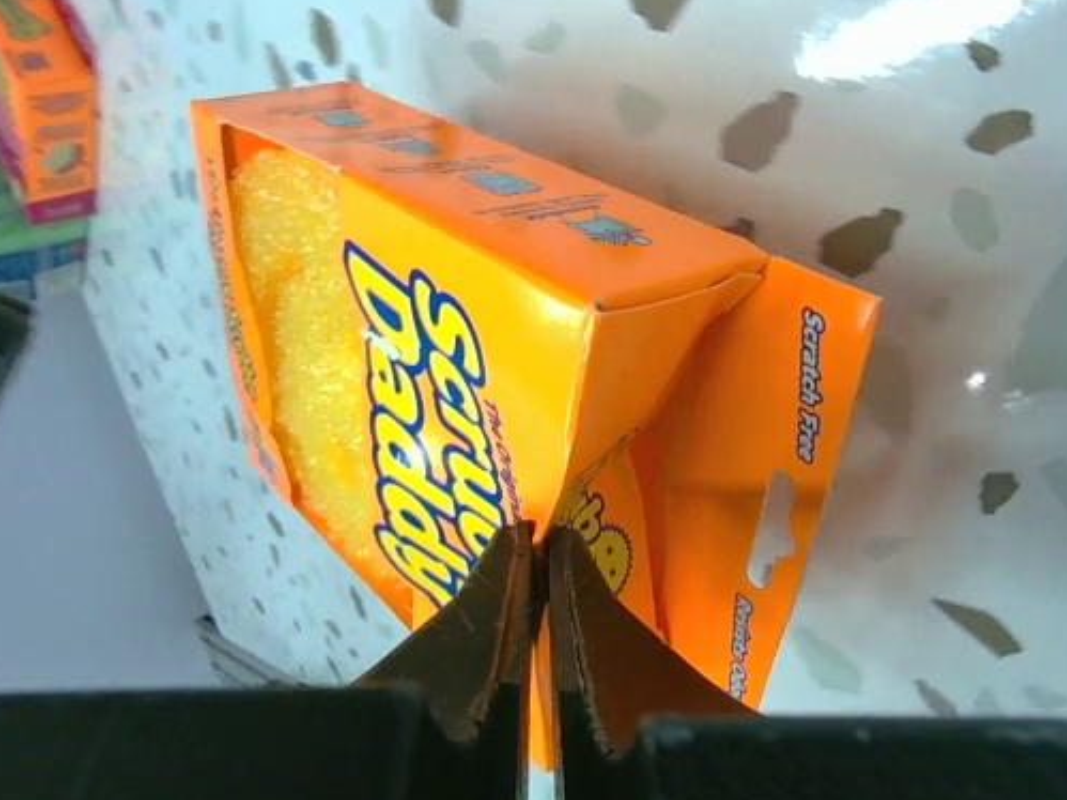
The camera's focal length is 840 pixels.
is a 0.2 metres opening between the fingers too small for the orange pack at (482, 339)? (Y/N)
N
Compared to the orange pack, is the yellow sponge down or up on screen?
up
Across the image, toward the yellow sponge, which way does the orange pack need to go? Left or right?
left
